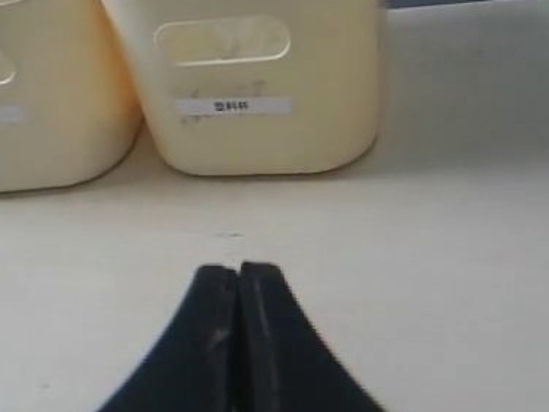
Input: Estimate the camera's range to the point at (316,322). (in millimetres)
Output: It's about 373 mm away.
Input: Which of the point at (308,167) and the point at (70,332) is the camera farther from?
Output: The point at (308,167) is deeper.
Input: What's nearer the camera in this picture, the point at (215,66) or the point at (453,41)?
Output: The point at (215,66) is closest.
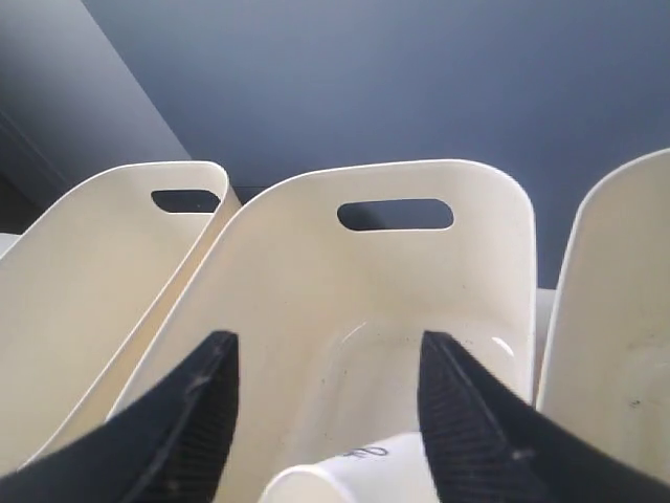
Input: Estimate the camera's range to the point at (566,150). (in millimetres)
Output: It's about 632 mm away.
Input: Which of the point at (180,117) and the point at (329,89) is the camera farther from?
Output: The point at (180,117) is deeper.
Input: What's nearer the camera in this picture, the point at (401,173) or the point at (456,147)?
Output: The point at (401,173) is closest.
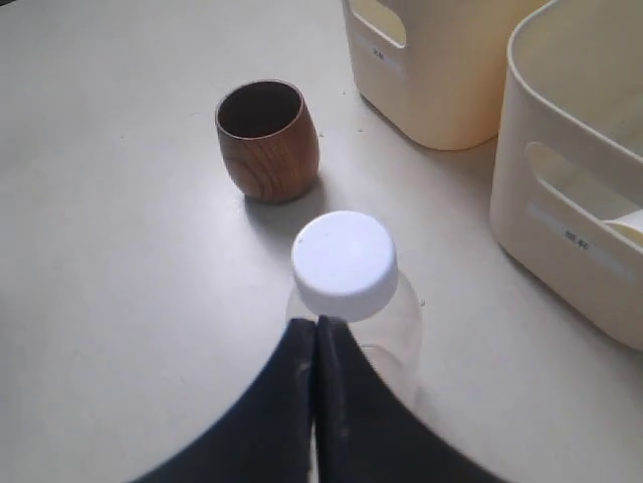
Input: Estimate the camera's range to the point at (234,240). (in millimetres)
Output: It's about 387 mm away.
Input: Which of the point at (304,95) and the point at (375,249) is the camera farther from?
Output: The point at (304,95) is deeper.
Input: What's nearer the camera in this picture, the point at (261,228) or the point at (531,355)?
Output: The point at (531,355) is closest.
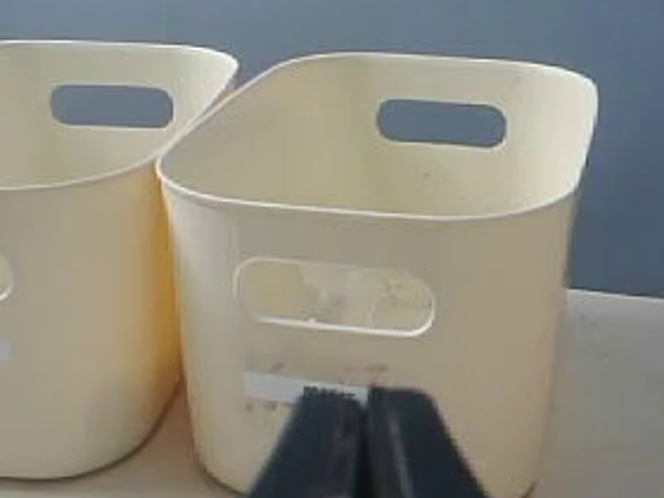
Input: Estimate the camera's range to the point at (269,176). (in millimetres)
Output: It's about 621 mm away.
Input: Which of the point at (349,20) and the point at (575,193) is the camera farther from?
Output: The point at (349,20) is deeper.
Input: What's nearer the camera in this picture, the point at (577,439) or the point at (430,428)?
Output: The point at (430,428) is closest.
